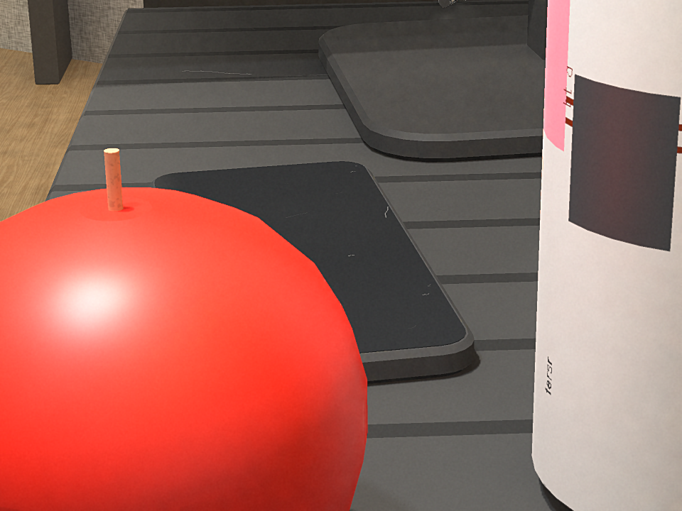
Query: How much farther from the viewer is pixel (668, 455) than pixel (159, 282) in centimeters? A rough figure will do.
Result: 4
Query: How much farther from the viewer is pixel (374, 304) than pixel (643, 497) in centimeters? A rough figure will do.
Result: 10
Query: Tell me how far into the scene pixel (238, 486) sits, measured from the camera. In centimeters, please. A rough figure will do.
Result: 24
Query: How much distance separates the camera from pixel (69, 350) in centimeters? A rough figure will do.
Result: 23
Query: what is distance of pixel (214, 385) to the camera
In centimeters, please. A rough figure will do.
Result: 23
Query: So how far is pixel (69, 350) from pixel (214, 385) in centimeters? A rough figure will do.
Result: 2
